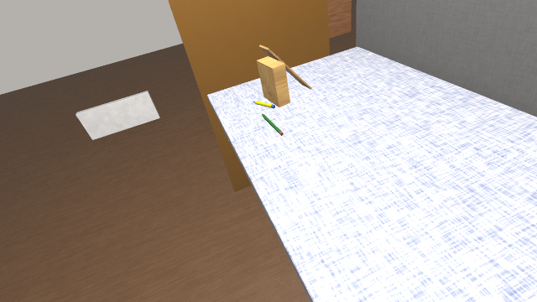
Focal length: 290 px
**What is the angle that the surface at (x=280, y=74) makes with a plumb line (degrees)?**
0°

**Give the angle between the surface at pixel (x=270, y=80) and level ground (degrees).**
89°

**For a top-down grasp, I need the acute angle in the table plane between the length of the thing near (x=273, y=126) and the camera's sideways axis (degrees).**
65°

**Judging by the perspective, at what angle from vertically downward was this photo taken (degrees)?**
53°

